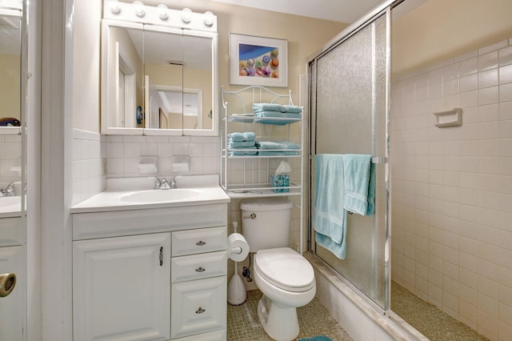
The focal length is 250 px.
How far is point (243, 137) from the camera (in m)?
1.658
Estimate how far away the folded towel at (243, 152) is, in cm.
170.4
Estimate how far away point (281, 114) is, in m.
1.741
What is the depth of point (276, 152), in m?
1.748
